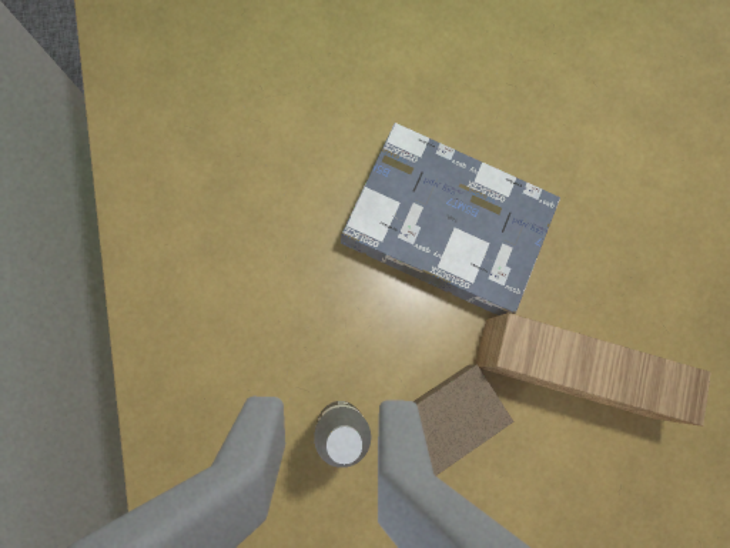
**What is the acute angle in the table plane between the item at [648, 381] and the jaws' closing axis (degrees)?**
14 deg

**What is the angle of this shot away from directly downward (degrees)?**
11 deg

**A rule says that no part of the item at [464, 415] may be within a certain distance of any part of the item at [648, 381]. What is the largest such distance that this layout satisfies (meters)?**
0.005m

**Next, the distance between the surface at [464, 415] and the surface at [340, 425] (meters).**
0.182m

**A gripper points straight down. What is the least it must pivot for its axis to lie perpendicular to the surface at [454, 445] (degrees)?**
0 deg

